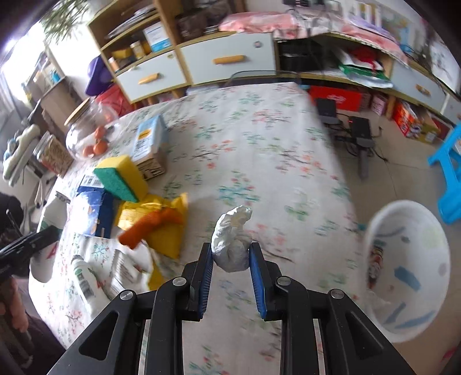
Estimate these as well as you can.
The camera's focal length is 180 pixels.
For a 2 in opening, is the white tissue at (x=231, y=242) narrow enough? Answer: Yes.
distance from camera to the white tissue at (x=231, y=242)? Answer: Approx. 4.3 in.
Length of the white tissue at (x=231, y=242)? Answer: Approx. 1.6 in.
